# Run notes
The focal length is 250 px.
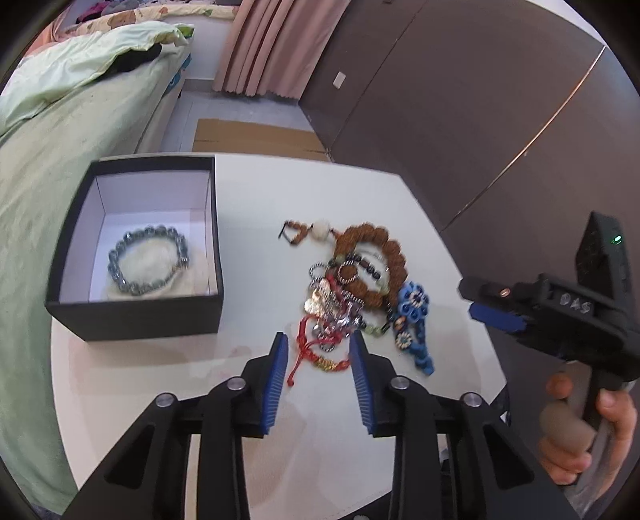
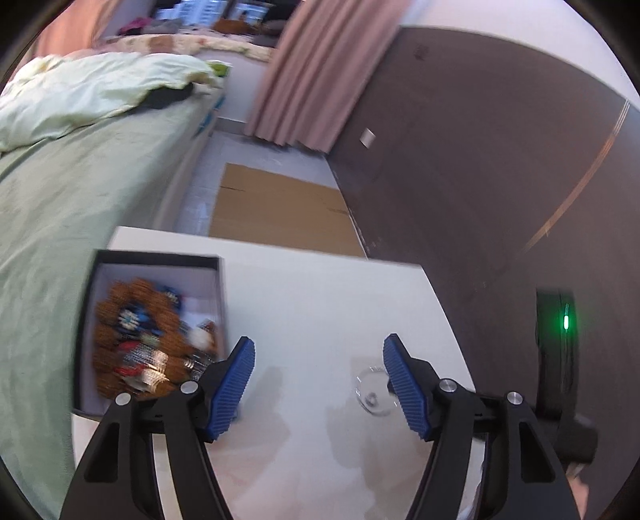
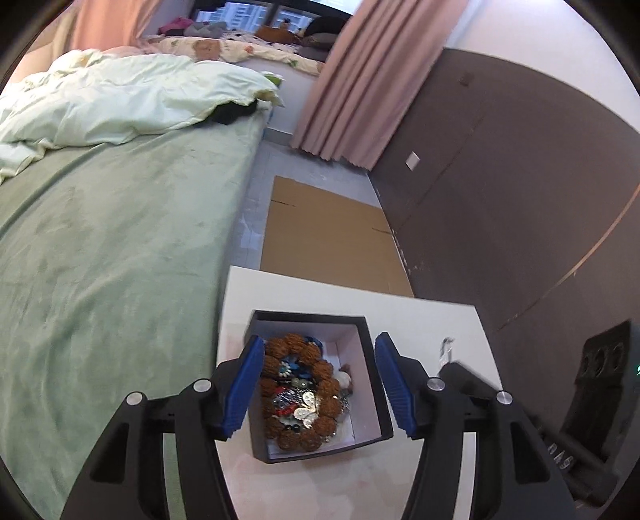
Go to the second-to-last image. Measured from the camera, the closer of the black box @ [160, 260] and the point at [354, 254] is the black box @ [160, 260].
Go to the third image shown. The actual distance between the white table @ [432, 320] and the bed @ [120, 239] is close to 0.454 m.
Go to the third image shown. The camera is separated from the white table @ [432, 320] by 0.353 m.
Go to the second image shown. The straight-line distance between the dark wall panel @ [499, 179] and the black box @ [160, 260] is 0.811 m.
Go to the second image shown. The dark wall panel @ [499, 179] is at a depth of 0.549 m.
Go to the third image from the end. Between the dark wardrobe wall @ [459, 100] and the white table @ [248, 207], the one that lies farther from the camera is the dark wardrobe wall.
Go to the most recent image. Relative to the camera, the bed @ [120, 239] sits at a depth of 0.225 m.
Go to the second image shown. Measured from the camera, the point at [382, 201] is 1.063 m away.
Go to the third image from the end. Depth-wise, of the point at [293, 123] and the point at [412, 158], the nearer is the point at [412, 158].
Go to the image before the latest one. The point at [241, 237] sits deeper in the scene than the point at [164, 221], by 0.395 m.
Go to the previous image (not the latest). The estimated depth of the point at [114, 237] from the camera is 0.195 m.
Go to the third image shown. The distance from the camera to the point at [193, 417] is 0.059 m.
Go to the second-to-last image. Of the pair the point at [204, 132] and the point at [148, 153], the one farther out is the point at [204, 132].
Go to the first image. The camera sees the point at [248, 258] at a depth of 0.196 m.
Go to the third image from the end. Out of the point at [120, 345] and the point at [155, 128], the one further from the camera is the point at [155, 128].
